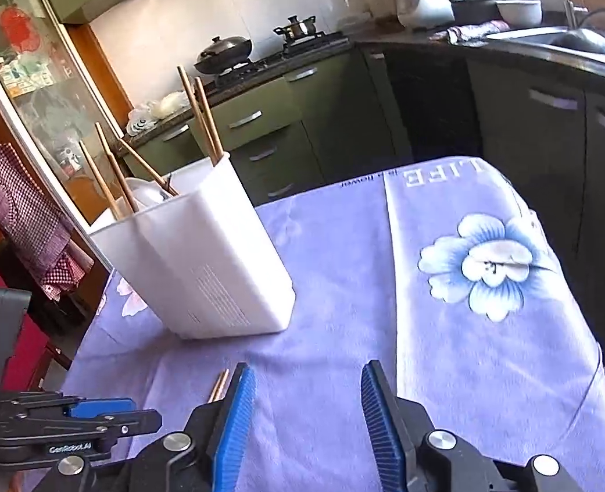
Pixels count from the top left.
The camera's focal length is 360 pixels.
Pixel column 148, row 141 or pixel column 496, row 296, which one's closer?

pixel column 496, row 296

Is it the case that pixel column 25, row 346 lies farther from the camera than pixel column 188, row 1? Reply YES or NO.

NO

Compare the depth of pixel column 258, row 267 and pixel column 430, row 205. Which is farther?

pixel column 430, row 205

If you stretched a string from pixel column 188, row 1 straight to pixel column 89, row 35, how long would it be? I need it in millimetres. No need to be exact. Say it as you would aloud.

six hundred twenty-seven millimetres

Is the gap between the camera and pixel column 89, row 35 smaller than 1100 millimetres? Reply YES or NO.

NO

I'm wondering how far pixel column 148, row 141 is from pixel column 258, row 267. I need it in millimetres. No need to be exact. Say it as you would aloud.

one thousand five hundred fifty-six millimetres

